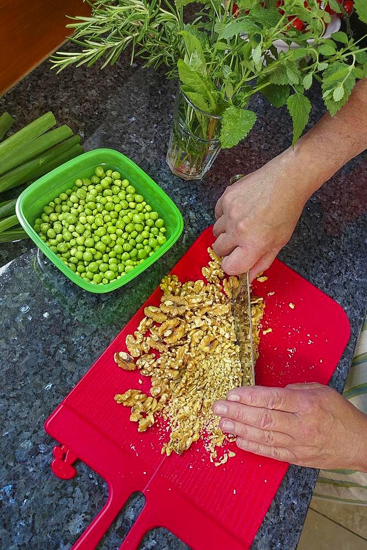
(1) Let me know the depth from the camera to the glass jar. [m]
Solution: 0.742
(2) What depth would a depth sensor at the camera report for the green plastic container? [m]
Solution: 0.765
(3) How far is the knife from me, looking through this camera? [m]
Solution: 0.762
